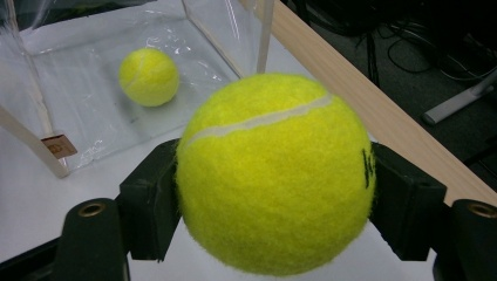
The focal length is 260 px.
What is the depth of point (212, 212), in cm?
6.9
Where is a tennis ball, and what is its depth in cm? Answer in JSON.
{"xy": [277, 178], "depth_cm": 6.4}
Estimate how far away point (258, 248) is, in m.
0.067
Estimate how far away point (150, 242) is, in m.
0.070
